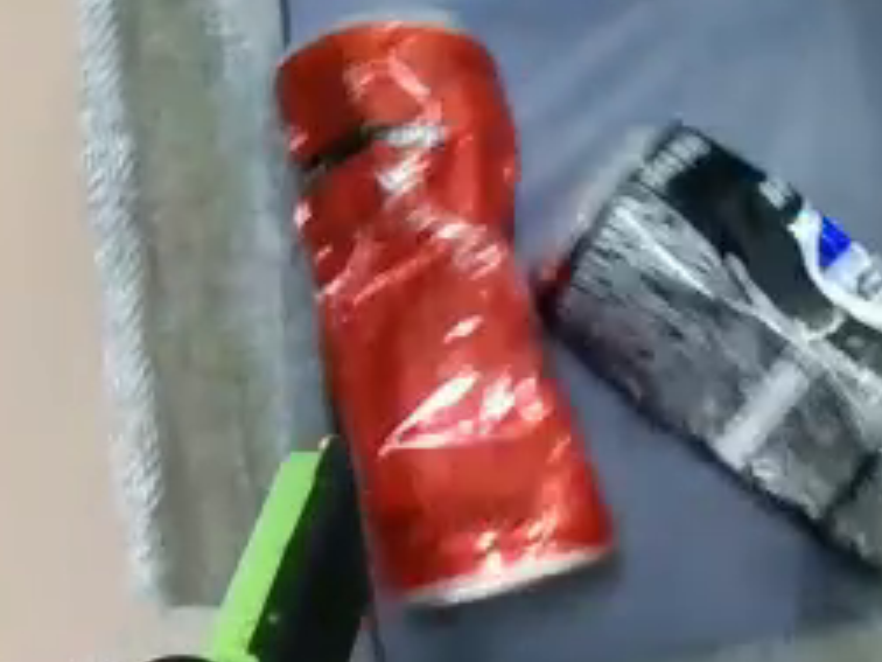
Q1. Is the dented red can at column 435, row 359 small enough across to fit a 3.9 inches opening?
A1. yes

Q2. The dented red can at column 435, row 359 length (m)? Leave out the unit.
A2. 0.121

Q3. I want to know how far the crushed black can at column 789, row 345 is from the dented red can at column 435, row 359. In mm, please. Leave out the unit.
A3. 71

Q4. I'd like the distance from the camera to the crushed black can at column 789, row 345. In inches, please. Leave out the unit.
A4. 10.0

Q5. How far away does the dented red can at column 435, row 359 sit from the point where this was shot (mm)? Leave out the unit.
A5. 251

